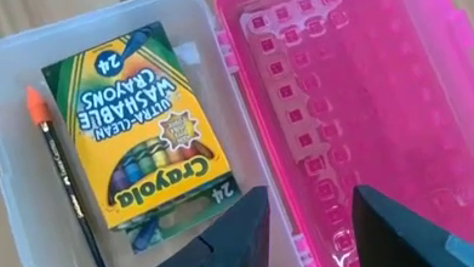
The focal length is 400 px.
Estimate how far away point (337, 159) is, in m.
0.254
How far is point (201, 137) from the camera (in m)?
0.218
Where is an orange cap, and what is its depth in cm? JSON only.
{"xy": [35, 103], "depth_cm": 23.5}
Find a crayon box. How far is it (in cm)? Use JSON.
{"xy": [152, 157], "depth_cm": 21.4}
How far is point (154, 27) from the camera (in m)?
0.227
